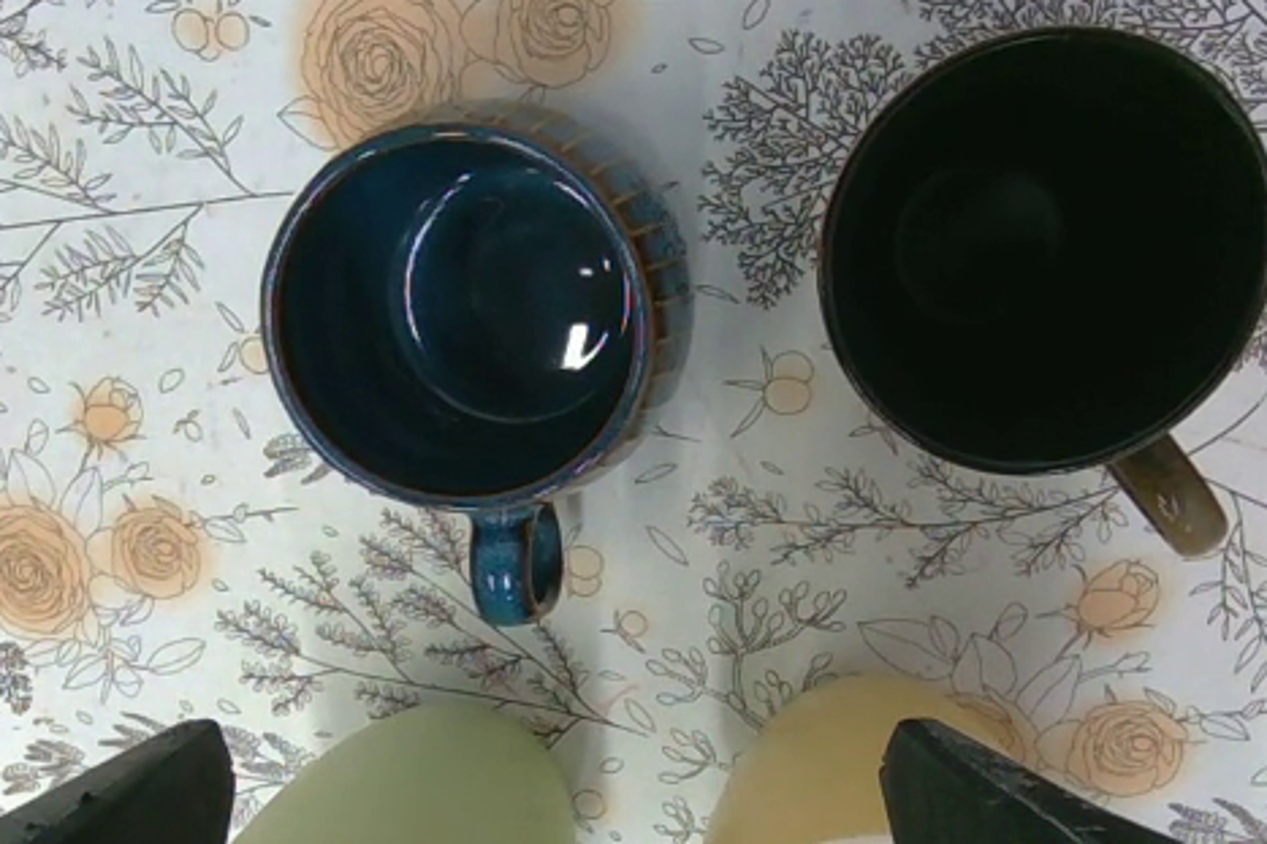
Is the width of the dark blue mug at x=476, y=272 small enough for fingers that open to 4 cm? no
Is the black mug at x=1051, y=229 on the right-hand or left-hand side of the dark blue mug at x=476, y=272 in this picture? right
